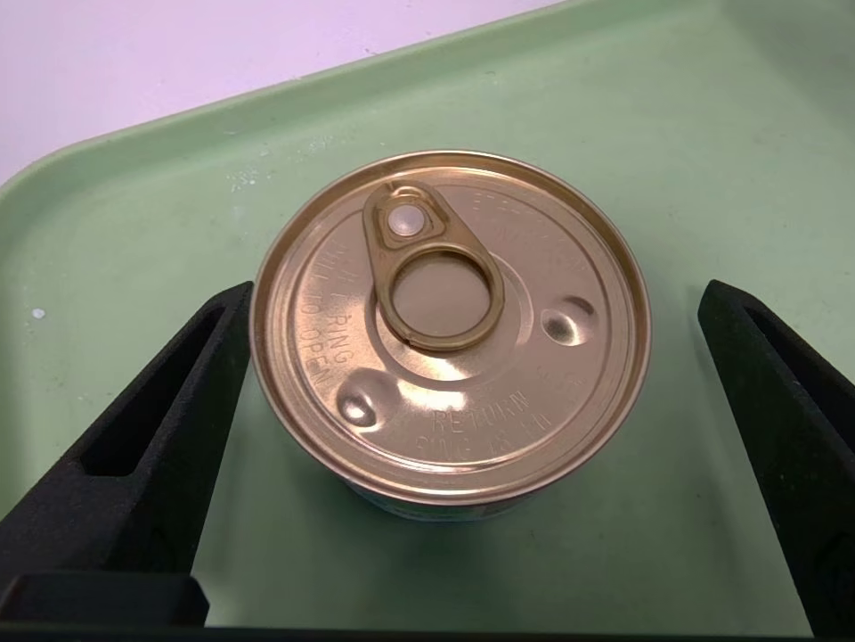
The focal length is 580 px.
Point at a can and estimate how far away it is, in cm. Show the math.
Pixel: (449, 331)
Endpoints: (318, 460), (582, 196)
Size in pixels = sqrt((582 - 318)**2 + (460 - 196)**2) = 373 px
Physical size ~ 6.6 cm
Distance = focal length * physical size / size in pixels = 580 * 6.6 / 373 = 10.3 cm
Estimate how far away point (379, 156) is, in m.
0.159
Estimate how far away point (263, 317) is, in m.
0.098
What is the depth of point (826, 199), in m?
0.148
